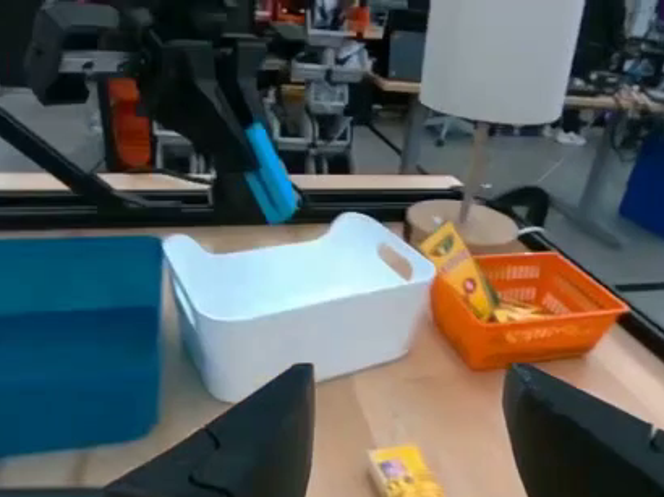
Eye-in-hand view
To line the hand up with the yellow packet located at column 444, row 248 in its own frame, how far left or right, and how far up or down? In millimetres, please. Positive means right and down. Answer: (+67, +76)
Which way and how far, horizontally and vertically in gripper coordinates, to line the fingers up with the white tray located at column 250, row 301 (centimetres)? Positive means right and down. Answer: (-11.3, +12.4)
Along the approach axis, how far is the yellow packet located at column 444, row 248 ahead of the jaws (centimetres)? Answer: 37.0
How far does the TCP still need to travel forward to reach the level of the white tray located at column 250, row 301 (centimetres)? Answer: 35.7
